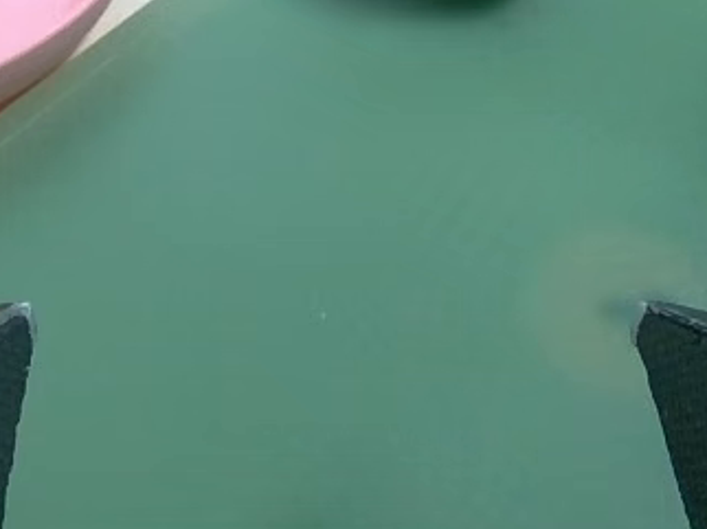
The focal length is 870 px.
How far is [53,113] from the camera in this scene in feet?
0.71

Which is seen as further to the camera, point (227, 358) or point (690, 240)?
point (690, 240)

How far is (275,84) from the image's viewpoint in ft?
0.76

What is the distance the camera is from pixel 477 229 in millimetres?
200

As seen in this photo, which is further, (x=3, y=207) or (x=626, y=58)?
(x=626, y=58)

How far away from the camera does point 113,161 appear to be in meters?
0.21

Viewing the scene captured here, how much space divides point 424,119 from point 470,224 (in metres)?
0.04

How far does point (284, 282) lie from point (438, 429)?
0.05m

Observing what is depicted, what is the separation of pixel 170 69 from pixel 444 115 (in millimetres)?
75

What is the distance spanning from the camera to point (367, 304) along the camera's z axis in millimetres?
182

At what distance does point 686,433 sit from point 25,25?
211 mm

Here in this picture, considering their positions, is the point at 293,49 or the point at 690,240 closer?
the point at 690,240

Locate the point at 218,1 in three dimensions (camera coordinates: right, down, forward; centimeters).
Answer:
(-4.1, -7.9, 25.6)

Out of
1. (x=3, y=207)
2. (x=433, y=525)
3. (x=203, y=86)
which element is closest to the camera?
(x=433, y=525)

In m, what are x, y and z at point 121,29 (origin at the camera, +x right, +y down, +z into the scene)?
(-0.067, -0.068, 0.243)

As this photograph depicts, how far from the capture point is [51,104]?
219mm

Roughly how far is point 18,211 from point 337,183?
0.244 ft

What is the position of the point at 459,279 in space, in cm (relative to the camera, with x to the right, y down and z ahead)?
(2.2, 0.3, 18.9)

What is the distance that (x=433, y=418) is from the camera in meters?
0.17

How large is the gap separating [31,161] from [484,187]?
0.11 meters

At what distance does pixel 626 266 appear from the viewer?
0.20 metres

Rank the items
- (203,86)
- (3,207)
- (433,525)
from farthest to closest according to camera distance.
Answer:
(203,86) > (3,207) > (433,525)

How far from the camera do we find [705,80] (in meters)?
0.24
